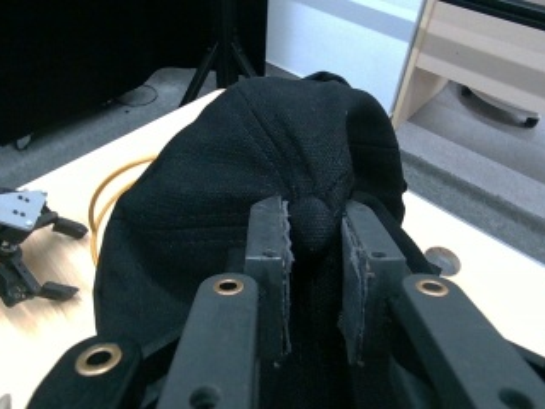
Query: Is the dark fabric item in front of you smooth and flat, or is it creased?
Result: It is creased, with folds in the fabric.
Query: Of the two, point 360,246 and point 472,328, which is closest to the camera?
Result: point 472,328
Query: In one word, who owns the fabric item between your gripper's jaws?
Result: Can't tell; a photo doesn't show who owns it.
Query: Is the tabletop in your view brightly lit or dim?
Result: Brightly lit
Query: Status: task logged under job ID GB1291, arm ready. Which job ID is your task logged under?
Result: Job ID GB1291
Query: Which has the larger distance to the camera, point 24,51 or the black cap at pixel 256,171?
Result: point 24,51
